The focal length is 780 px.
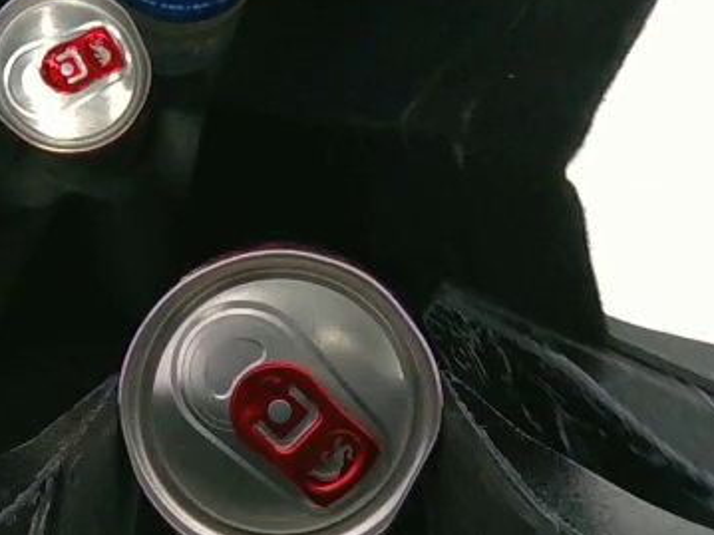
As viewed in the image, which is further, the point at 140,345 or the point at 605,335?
the point at 605,335

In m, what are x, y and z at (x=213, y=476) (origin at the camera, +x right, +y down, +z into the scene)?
(-0.023, 0.033, 0.120)

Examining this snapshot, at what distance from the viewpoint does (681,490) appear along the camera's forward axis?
114 mm

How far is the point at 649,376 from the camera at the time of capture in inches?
5.14

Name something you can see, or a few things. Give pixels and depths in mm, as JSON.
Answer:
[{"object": "silver-topped can", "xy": [281, 434], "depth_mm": 123}]

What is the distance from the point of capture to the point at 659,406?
12.4 cm

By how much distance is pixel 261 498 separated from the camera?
0.12 metres

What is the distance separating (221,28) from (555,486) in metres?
0.24

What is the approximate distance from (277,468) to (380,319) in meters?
0.03

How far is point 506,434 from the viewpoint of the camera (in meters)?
0.11

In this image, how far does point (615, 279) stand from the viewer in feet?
1.46

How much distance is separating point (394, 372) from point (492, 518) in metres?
0.03

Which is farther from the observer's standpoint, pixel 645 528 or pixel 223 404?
pixel 223 404

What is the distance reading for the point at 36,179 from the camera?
27.6cm

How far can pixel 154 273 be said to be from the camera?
11.51 inches

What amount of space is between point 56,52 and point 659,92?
0.34m

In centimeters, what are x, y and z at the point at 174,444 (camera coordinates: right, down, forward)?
(-2.9, 2.8, 12.0)

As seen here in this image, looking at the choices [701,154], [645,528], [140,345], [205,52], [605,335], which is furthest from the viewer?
[701,154]
